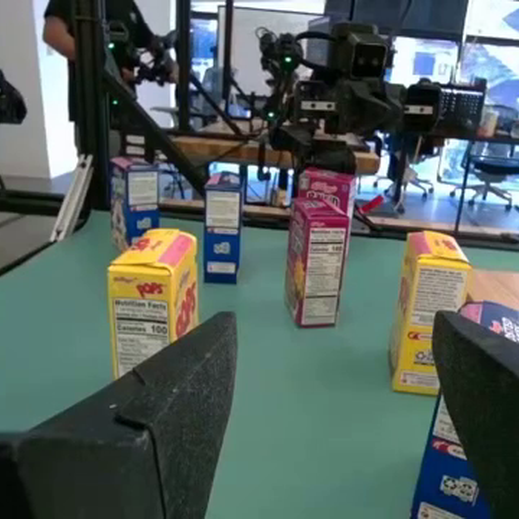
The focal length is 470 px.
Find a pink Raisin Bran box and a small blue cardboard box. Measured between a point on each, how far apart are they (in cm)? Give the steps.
Pink Raisin Bran box: pixel (320, 222), depth ≈ 44.7 cm
Small blue cardboard box: pixel (447, 495), depth ≈ 25.0 cm
Gap across the image ≈ 17.2 cm
Depth gap = 44.7 − 25.0 = 19.7 cm
Total distance = √(gap across the image² + depth gap²) = √(17.2² + 19.7²) = 26.2 cm
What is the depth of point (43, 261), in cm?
58.7
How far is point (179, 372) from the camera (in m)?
0.074
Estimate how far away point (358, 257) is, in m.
0.679
